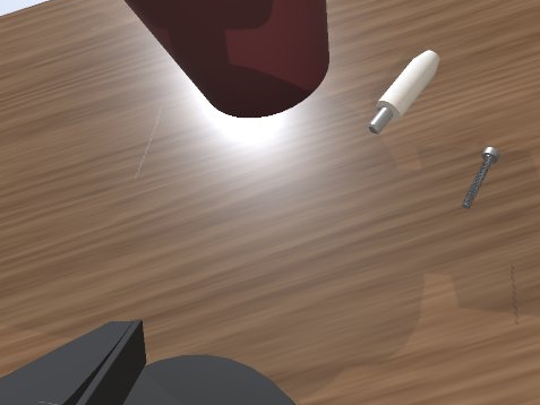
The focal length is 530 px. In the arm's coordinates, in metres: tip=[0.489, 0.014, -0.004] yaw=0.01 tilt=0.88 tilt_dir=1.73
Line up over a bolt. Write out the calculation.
Bolt: at (489, 158)
Going straight down, the gripper lands at: (372, 388)
Gap right in the image ≈ 0.048 m
Gap up in the image ≈ 0.073 m
Image right, in the arm's axes = (cos(yaw), sin(yaw)) = (cos(0.01), sin(0.01)) = (1.000, 0.010)
Image up, in the arm's axes = (-sin(yaw), cos(yaw)) = (-0.010, 1.000)
Move = gap right × image right + gap up × image up = 0.048 × (1.000, 0.010) + 0.073 × (-0.010, 1.000) = (0.047, 0.073) m
Goal = tip + move = (0.489, 0.014) + (0.047, 0.073) = (0.536, 0.087) m
Length of the move = √(0.047² + 0.073²) = 0.087 m
Lined up already (within 0.02 m)? 0.087 ≥ 0.02, so no
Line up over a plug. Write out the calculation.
Plug: at (404, 91)
Going straight down, the gripper lands at: (372, 388)
Gap right in the image ≈ 0.022 m
Gap up in the image ≈ 0.106 m
Image right, in the arm's axes = (cos(yaw), sin(yaw)) = (cos(0.01), sin(0.01)) = (1.000, 0.010)
Image up, in the arm's axes = (-sin(yaw), cos(yaw)) = (-0.010, 1.000)
Move = gap right × image right + gap up × image up = 0.022 × (1.000, 0.010) + 0.106 × (-0.010, 1.000) = (0.021, 0.106) m
Goal = tip + move = (0.489, 0.014) + (0.021, 0.106) = (0.510, 0.120) m
Length of the move = √(0.021² + 0.106²) = 0.108 m
Lined up already (within 0.02 m)? 0.108 ≥ 0.02, so no
